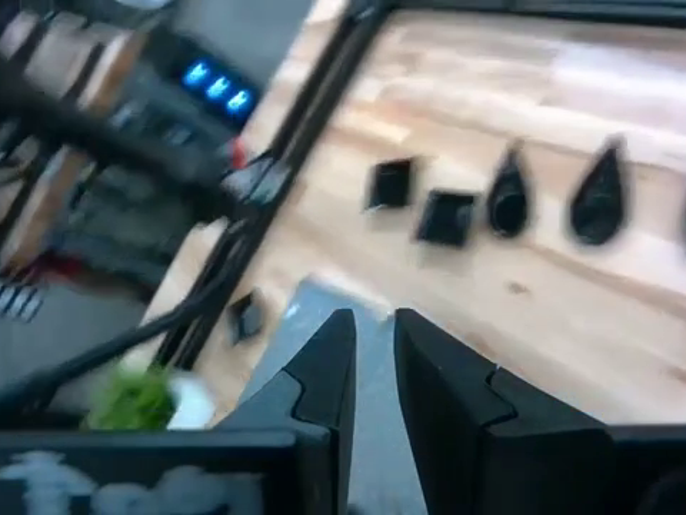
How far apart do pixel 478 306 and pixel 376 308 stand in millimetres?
120

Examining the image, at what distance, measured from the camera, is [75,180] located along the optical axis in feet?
4.775

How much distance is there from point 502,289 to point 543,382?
3.64 inches

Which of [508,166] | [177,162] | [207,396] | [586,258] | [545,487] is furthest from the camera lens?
[207,396]

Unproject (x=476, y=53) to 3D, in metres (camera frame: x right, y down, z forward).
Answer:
(0.159, -0.243, 0.551)

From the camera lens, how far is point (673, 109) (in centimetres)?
40.2

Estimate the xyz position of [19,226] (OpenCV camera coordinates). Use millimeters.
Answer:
(-1039, -99, 1467)

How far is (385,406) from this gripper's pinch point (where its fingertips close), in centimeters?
22.5

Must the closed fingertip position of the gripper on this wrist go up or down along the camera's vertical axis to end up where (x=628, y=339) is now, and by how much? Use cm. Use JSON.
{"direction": "down", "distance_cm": 4.8}

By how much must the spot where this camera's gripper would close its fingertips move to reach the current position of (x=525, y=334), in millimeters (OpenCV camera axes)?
(157, 52, 315)

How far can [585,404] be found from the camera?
37.9 cm

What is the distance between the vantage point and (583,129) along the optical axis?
1.465 feet

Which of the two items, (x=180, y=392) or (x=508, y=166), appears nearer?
(x=508, y=166)

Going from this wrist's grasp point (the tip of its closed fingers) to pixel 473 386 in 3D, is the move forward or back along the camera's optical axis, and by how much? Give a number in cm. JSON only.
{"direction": "back", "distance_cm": 4.0}

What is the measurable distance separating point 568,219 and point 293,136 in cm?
42.2

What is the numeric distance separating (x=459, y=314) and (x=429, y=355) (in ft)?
1.325

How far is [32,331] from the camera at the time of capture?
2.213 m

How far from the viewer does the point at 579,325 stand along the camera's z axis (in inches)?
15.72

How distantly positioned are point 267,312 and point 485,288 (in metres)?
0.307

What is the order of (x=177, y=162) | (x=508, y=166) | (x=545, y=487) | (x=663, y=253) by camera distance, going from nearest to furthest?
(x=545, y=487) < (x=663, y=253) < (x=508, y=166) < (x=177, y=162)

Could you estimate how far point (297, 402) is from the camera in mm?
64

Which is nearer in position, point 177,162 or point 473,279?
point 473,279

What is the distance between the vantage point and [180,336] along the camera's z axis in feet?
2.357

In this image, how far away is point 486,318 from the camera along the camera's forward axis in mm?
452

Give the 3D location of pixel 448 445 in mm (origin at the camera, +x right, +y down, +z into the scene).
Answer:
(17, 30, 74)

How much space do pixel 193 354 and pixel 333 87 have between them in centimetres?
44.9

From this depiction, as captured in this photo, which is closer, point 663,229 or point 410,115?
point 663,229
